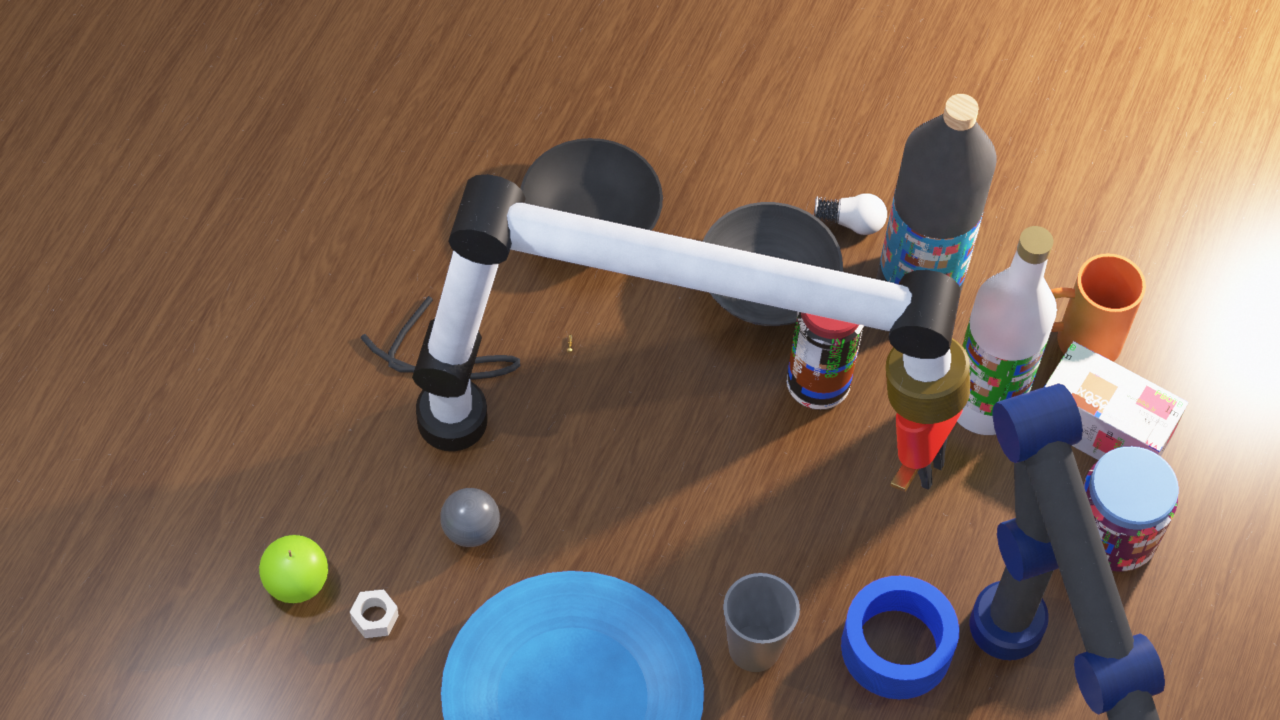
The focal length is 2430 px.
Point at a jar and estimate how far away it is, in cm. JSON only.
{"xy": [1131, 504], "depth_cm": 226.4}
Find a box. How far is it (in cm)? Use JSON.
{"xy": [1117, 404], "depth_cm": 235.3}
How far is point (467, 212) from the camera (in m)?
2.044
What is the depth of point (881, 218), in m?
2.501
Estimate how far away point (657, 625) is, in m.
2.286
